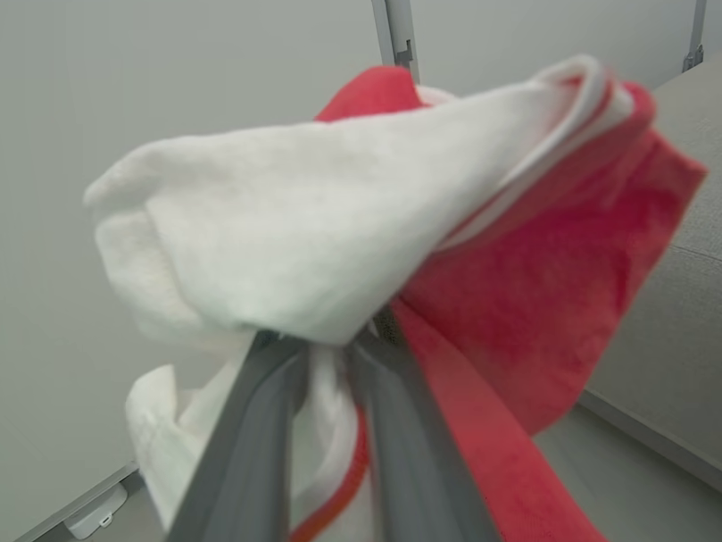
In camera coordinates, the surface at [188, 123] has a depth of 55 cm.
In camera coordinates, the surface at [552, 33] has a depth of 92 cm.
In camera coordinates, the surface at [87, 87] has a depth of 47 cm.
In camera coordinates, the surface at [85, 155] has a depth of 49 cm.
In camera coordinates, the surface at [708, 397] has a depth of 42 cm.
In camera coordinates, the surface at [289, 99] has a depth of 63 cm.
